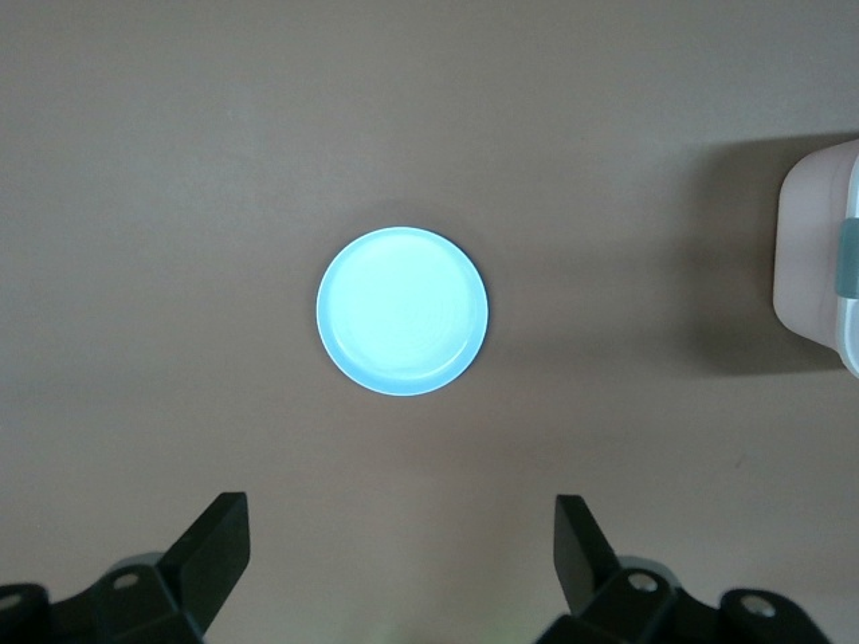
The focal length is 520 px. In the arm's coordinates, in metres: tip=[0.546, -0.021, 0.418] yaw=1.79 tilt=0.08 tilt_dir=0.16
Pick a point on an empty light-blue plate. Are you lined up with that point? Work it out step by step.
Empty light-blue plate: pixel (404, 311)
Where the gripper would land: (426, 319)
Offset right in the picture ≈ -0.025 m
Offset up in the picture ≈ 0.009 m
Picture right, in the arm's axes = (cos(yaw), sin(yaw)) = (cos(1.79), sin(1.79)) = (-0.217, 0.976)
Picture up, in the arm's axes = (-sin(yaw), cos(yaw)) = (-0.976, -0.217)
Move = offset right · picture right + offset up · picture up = -0.025 · (-0.217, 0.976) + 0.009 · (-0.976, -0.217) = (-0.003, -0.026) m
Goal = tip + move = (0.546, -0.021) + (-0.003, -0.026) = (0.543, -0.047) m
Distance to move = √((-0.003)² + (-0.026)²) = 0.026 m
Lined up (within 0.02 m)? 0.026 ≥ 0.02, so no
